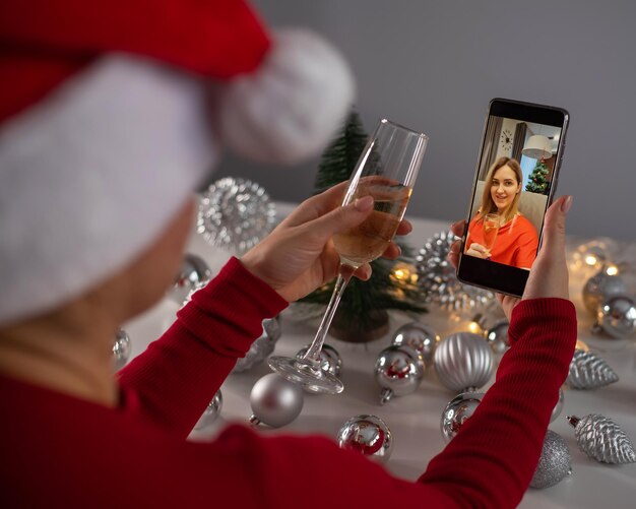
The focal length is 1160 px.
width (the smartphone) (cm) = 6.7
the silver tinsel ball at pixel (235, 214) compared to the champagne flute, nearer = champagne flute
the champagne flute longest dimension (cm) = 22.3
